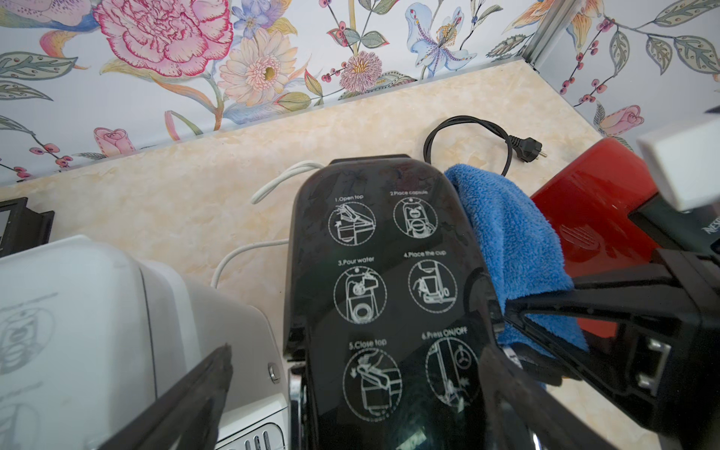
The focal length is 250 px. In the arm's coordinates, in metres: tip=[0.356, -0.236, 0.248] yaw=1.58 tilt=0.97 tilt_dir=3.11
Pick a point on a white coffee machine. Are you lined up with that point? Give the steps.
White coffee machine: pixel (78, 311)
Going straight down, the gripper lands at: (356, 362)
Offset right in the picture ≈ -0.114 m
Offset up in the picture ≈ 0.017 m
Picture right, in the arm's axes = (cos(yaw), sin(yaw)) = (cos(1.58), sin(1.58)) = (-0.009, 1.000)
Picture up, in the arm's axes = (-sin(yaw), cos(yaw)) = (-1.000, -0.009)
Move = offset right × picture right + offset up × picture up = -0.114 × (-0.009, 1.000) + 0.017 × (-1.000, -0.009) = (-0.016, -0.114) m
New position = tip + move = (0.356, -0.236) + (-0.016, -0.114) = (0.340, -0.350) m
Distance to move = √((-0.016)² + (-0.114)²) = 0.115 m
Lined up (within 0.02 m)? 0.115 ≥ 0.02, so no
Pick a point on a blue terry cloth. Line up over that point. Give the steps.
Blue terry cloth: pixel (506, 241)
Going straight down, the gripper lands at: (356, 362)
Offset right in the picture ≈ 0.098 m
Offset up in the picture ≈ 0.064 m
Picture right, in the arm's axes = (cos(yaw), sin(yaw)) = (cos(1.58), sin(1.58)) = (-0.009, 1.000)
Picture up, in the arm's axes = (-sin(yaw), cos(yaw)) = (-1.000, -0.009)
Move = offset right × picture right + offset up × picture up = 0.098 × (-0.009, 1.000) + 0.064 × (-1.000, -0.009) = (-0.065, 0.097) m
New position = tip + move = (0.356, -0.236) + (-0.065, 0.097) = (0.291, -0.139) m
Distance to move = √((-0.065)² + 0.097²) = 0.117 m
Lined up to begin with (within 0.02 m)? 0.117 ≥ 0.02, so no
